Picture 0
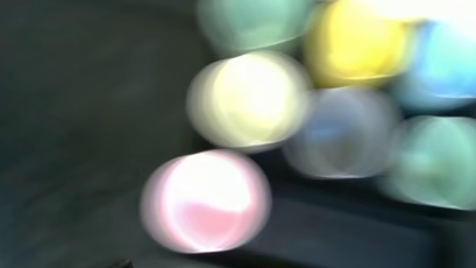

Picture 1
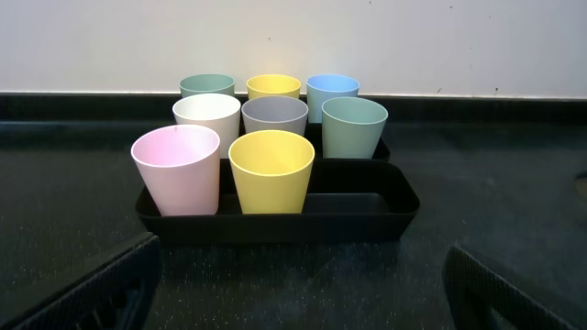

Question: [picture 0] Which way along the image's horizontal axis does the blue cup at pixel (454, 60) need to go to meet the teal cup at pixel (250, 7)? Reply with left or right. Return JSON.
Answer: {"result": "left"}

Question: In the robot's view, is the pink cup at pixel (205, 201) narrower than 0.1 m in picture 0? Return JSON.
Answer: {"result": true}

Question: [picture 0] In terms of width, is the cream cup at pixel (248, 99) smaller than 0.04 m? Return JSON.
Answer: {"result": false}

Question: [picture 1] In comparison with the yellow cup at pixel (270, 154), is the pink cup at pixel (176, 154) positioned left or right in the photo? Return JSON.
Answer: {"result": "left"}

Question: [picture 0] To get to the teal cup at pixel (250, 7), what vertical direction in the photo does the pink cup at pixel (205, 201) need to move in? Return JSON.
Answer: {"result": "up"}

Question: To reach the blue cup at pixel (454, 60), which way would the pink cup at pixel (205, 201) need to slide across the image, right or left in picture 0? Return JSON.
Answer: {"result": "right"}

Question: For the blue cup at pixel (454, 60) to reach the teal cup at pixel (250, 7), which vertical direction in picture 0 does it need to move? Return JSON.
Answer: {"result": "up"}

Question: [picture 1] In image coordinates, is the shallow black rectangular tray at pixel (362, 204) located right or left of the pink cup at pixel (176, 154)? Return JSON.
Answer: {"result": "right"}

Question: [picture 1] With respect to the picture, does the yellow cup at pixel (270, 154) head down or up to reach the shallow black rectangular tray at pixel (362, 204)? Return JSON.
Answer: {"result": "down"}

